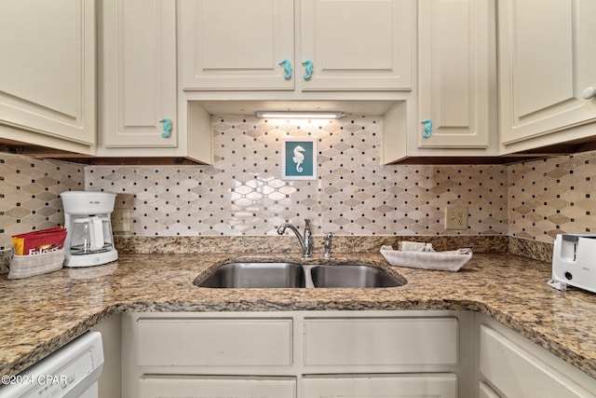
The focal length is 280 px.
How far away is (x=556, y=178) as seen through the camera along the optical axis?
1241 millimetres

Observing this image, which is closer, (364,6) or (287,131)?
(364,6)

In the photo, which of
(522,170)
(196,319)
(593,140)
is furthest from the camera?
(522,170)

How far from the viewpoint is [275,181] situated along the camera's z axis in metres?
1.49

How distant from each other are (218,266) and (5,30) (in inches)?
41.4

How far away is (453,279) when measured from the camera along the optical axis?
1.03 meters

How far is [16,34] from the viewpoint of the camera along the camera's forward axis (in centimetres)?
84

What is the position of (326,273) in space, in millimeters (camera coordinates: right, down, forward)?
(139, 364, 1385)

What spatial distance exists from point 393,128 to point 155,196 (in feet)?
4.08

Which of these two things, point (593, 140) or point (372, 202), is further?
point (372, 202)

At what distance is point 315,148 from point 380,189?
16.0 inches

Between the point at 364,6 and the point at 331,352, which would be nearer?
the point at 331,352

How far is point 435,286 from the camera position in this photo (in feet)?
3.11

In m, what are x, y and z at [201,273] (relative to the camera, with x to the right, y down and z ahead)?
(-0.39, 0.30, 1.13)

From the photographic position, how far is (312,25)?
116 centimetres

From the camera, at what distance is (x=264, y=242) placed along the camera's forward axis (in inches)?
58.5

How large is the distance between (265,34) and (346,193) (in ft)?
2.71

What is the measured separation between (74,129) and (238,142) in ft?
2.23

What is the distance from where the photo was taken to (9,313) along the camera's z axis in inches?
28.0

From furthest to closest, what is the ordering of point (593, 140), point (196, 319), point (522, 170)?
point (522, 170) > point (593, 140) > point (196, 319)

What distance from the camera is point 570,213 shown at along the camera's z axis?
46.3 inches

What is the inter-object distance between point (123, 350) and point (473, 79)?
1610 millimetres

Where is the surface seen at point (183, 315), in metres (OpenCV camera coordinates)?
(-0.35, 0.35, 0.86)
